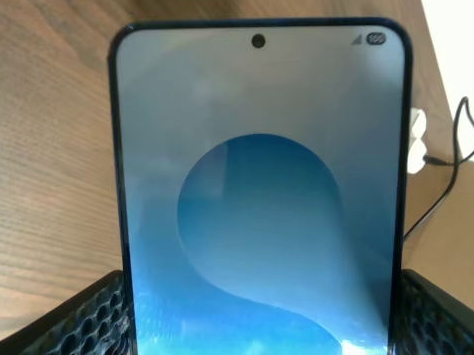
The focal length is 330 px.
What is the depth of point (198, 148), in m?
0.08
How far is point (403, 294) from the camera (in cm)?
9.0
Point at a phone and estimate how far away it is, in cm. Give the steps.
Location: (260, 104)
Edges: (118, 186), (404, 186)
Apparent span = 404 - 118 = 286 px
Physical span ~ 7.4 cm
Depth = focal length * physical span / apparent span = 330 * 7.4 / 286 = 8.5 cm
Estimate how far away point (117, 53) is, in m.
0.08
